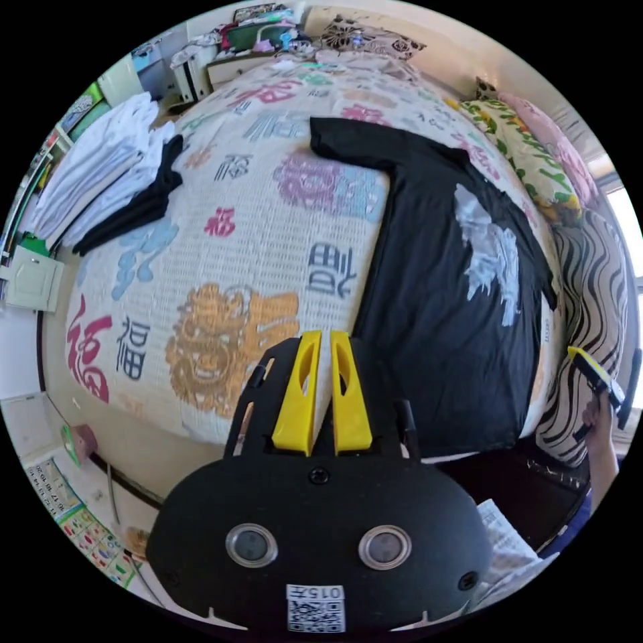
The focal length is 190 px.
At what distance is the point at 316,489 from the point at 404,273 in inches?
10.29

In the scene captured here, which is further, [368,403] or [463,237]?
[463,237]

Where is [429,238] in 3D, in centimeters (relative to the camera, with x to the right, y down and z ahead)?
(16.8, -14.1, 25.3)

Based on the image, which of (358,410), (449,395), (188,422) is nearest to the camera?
(358,410)

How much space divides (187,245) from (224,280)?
0.288 ft

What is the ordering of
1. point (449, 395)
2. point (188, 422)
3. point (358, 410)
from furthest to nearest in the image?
point (449, 395) → point (188, 422) → point (358, 410)

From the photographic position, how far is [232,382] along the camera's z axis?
0.213 metres

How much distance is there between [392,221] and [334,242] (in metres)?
0.099

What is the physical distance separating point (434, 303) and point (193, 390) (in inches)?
13.93

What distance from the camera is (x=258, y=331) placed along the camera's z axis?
0.222 m

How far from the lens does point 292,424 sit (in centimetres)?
6.6

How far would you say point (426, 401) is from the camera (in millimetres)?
245

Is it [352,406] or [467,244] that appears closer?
[352,406]

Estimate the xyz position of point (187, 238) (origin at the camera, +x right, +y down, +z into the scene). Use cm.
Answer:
(-19.7, -12.9, 21.4)

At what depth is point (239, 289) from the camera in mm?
222

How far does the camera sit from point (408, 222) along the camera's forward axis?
249 mm

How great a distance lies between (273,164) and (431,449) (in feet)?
1.758

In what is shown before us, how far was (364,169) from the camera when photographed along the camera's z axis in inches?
9.88

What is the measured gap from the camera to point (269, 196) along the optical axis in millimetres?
228

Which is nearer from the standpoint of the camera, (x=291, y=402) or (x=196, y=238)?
(x=291, y=402)

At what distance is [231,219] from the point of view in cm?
22.1

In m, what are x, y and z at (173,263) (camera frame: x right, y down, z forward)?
(-0.216, -0.092, 0.211)

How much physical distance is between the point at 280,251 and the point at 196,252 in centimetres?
12.2
